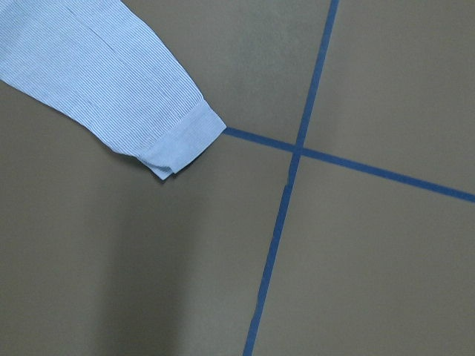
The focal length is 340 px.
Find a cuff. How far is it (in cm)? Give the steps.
Position in the image: (200, 127)
Endpoints: (152, 170), (216, 114)
Apparent size = √((216 - 152)² + (170 - 114)²) = 85 px
True size ≈ 10.2 cm
Depth = focal length × true size / apparent size = 340 × 10.2 / 85 = 40.8 cm
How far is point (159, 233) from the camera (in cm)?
40.1
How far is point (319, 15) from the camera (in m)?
0.440
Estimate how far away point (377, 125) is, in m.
0.429
